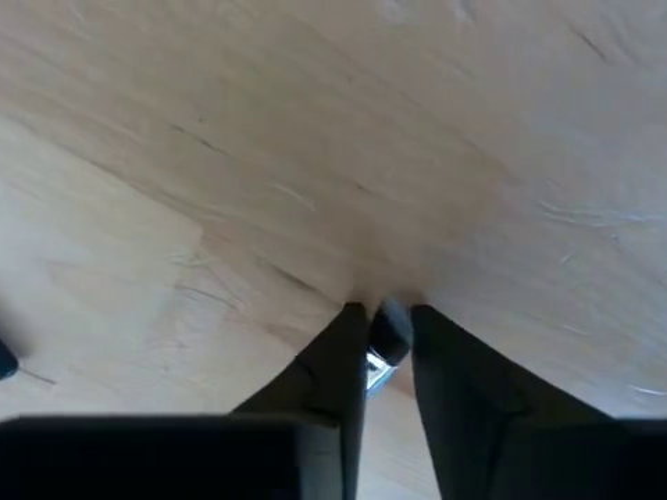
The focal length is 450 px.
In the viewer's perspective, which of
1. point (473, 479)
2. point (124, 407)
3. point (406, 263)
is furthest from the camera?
point (124, 407)

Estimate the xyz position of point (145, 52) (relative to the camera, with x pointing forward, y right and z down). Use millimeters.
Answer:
(79, -33, -34)

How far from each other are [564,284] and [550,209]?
1.9 centimetres

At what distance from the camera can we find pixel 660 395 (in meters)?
0.107

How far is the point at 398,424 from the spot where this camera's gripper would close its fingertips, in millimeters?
27

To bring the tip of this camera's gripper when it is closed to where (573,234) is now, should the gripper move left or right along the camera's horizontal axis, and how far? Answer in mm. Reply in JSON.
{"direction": "right", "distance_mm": 35}

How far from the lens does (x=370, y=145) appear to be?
0.081m

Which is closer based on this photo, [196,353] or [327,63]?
[327,63]

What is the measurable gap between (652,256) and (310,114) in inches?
3.07

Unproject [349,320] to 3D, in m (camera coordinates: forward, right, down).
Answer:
(0.094, 0.003, 0.014)

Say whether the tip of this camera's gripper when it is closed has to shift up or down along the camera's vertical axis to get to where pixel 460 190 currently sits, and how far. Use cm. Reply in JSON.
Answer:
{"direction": "up", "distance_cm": 2.9}

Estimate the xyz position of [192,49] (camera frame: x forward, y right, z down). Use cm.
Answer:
(7.8, -2.4, -3.5)

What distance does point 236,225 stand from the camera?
9.0 centimetres

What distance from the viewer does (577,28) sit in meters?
0.074

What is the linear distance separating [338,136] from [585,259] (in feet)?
0.195

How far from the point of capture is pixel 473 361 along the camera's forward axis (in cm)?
7.4

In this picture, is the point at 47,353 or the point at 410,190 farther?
the point at 47,353

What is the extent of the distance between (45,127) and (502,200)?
0.087 m

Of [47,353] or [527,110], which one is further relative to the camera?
[47,353]

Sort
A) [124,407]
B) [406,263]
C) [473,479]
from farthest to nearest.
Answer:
[124,407], [406,263], [473,479]

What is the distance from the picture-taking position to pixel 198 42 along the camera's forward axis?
0.078 metres

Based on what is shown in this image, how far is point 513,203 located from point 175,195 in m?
0.066

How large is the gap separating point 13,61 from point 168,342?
0.062m

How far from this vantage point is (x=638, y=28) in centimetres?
7.4

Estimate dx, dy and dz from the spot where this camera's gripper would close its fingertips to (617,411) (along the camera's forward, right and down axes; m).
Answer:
(0.002, 0.057, 0.023)

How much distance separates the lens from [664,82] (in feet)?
0.254

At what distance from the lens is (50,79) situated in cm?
8.2
